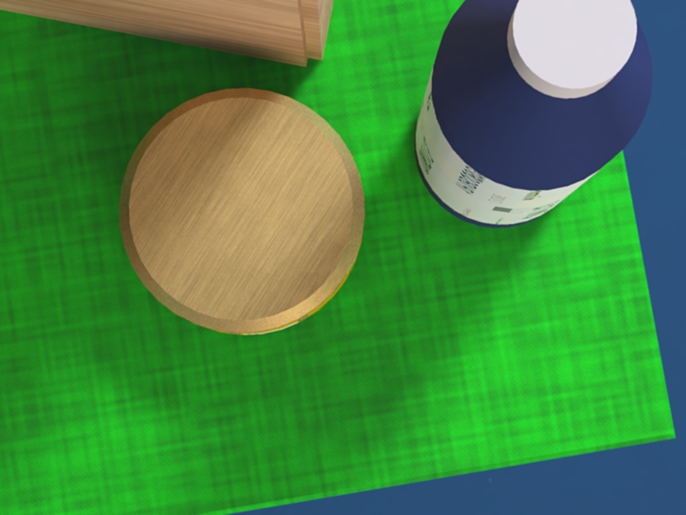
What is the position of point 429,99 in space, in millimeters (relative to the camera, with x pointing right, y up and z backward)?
(26, 47, -455)

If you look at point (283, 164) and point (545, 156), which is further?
point (283, 164)

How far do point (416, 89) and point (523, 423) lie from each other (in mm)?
128

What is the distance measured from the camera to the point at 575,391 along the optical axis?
21.74 inches

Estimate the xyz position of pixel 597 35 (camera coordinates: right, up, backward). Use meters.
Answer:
(0.062, 0.054, -0.369)

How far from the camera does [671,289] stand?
50.58 inches

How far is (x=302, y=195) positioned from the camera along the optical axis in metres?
0.523

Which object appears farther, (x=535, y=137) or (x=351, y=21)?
(x=351, y=21)

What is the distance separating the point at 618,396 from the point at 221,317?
148 mm

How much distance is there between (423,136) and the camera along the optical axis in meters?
0.502

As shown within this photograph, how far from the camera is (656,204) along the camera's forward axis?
129.0 centimetres

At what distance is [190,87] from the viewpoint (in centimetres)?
56.1

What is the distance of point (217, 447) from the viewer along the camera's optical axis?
1.808 feet

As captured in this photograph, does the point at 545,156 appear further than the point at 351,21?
No

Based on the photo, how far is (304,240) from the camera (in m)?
0.521

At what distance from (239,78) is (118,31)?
4.8cm

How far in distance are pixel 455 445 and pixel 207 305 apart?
106mm
